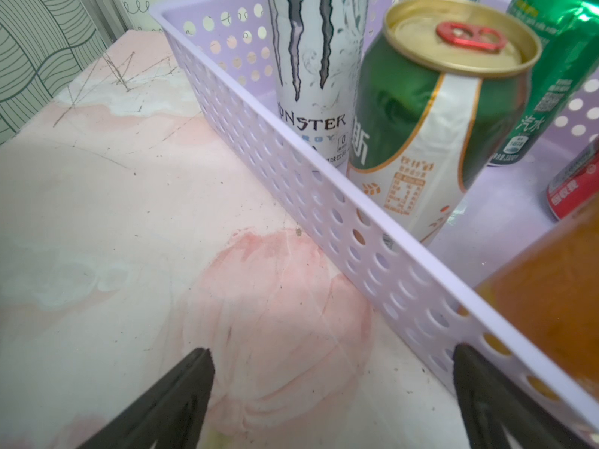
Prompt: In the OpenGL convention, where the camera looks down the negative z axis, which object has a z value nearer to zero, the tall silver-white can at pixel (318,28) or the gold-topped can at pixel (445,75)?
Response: The gold-topped can

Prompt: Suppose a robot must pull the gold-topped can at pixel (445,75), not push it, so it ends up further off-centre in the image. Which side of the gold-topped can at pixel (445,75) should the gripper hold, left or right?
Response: Right

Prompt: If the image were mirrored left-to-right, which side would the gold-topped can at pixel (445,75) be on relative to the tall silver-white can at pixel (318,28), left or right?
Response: Left

